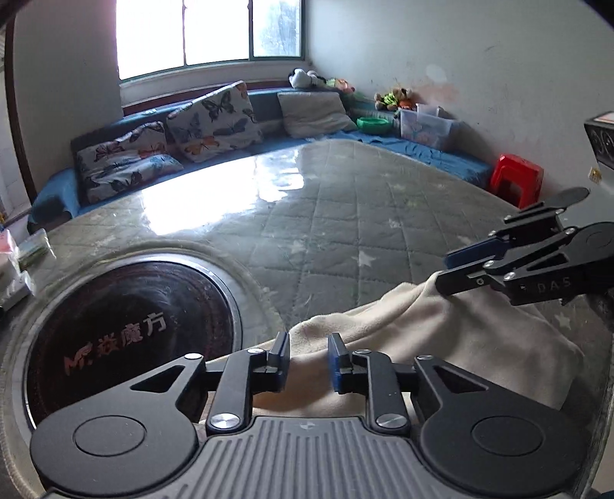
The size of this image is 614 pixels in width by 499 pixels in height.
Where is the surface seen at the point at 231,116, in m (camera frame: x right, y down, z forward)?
(-0.535, -1.051, 1.720)

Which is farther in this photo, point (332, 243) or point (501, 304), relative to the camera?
point (332, 243)

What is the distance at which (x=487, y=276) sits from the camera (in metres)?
0.161

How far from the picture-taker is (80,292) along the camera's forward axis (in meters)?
0.251

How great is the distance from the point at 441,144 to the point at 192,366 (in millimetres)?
2142

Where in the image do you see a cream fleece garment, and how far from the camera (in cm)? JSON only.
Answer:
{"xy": [441, 338], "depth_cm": 18.0}

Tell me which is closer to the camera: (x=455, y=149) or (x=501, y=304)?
(x=501, y=304)

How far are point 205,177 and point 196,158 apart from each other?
139.2cm

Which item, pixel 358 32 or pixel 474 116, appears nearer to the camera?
pixel 474 116

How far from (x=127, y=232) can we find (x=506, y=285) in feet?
1.421

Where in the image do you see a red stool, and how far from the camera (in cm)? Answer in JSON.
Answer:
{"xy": [518, 176], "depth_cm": 131.0}

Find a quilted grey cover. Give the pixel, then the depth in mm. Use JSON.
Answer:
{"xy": [326, 230], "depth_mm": 333}

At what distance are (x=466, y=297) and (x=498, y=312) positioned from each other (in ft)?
0.106

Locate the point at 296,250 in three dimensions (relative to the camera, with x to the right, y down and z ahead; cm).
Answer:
(-1.4, -2.0, 30.1)

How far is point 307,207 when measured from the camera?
1.258 feet

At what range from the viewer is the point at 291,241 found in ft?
1.039

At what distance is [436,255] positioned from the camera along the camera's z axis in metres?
0.300

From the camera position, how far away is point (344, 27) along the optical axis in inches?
81.16

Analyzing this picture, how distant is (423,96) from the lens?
1.894 meters

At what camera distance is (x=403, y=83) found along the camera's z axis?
6.487 ft
